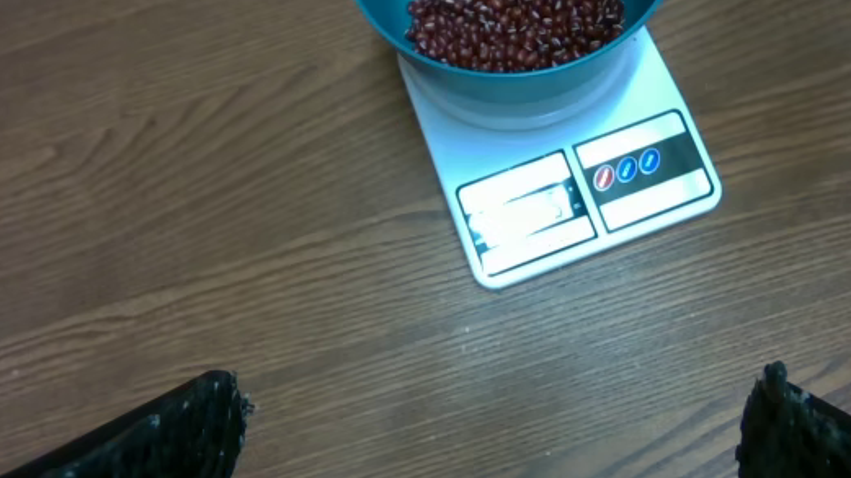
How far are the fingers' ends from the scale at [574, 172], in inches? Digits only. 8.9
